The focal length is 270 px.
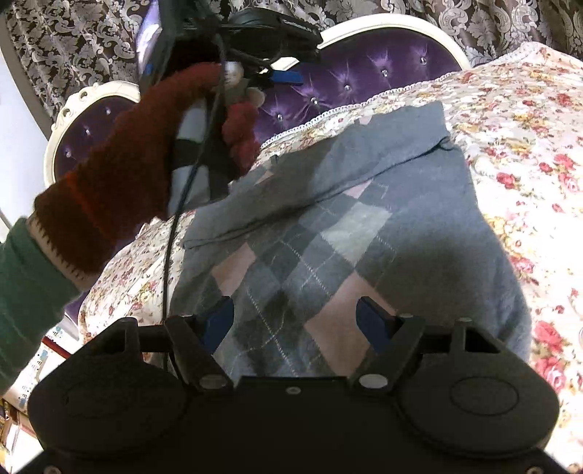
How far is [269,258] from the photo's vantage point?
0.263m

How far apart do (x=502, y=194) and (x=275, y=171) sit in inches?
13.26

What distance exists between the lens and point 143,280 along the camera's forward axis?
16.19 inches

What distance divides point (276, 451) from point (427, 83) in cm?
58.2

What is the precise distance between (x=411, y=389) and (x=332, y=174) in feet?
0.990

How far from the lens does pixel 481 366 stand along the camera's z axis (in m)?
0.052

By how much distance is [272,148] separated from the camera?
1.802ft

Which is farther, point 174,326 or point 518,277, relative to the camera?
point 518,277

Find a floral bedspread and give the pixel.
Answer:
(528,139)

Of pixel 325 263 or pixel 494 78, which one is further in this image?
pixel 494 78

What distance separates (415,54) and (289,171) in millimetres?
406

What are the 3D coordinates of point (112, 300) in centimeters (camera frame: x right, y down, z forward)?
(-35.9, 11.9, 43.9)

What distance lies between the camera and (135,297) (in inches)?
14.72

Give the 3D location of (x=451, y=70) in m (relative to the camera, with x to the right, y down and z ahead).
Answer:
(0.353, -0.383, 0.448)

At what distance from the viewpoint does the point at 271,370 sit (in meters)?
0.166

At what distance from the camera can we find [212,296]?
10.56 inches

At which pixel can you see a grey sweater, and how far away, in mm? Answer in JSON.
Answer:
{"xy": [364, 233], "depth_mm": 218}

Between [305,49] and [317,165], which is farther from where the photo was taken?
[317,165]

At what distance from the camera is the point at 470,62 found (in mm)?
451
